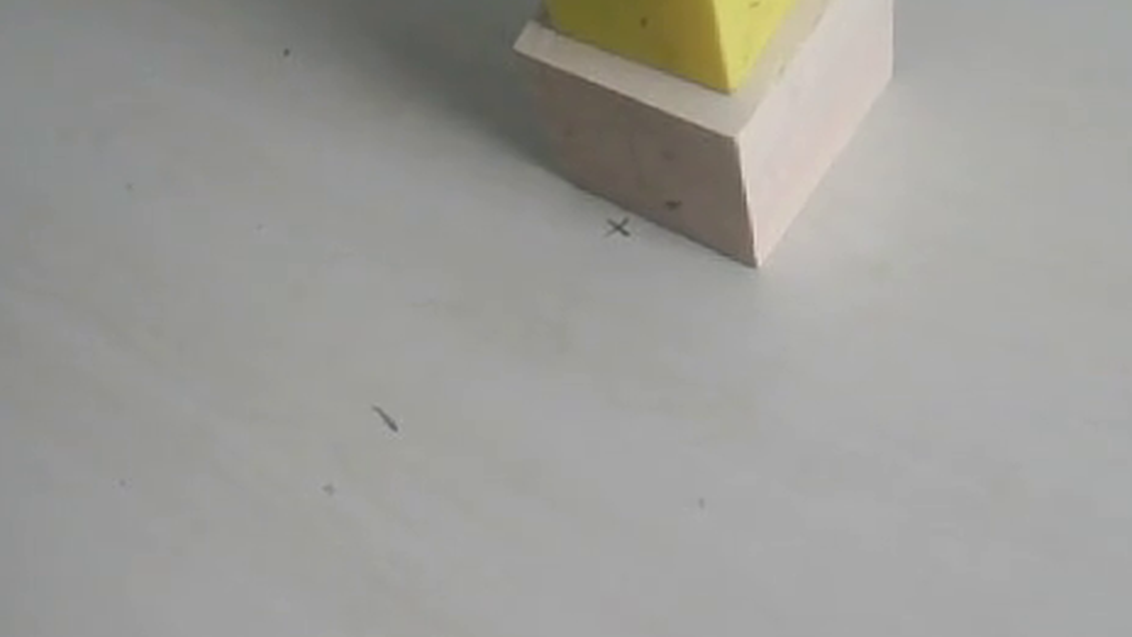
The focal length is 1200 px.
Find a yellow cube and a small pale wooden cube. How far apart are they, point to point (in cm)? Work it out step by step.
Yellow cube: at (684, 3), depth ≈ 31.2 cm
Small pale wooden cube: at (713, 164), depth ≈ 35.7 cm
Gap in the image plane ≈ 3.5 cm
Depth gap = 35.7 − 31.2 = 4.5 cm
Distance = √(gap in the image plane² + depth gap²) = √(3.5² + 4.5²) = 5.7 cm
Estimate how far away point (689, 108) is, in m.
0.344
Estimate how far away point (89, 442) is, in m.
0.472
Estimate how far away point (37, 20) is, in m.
0.552
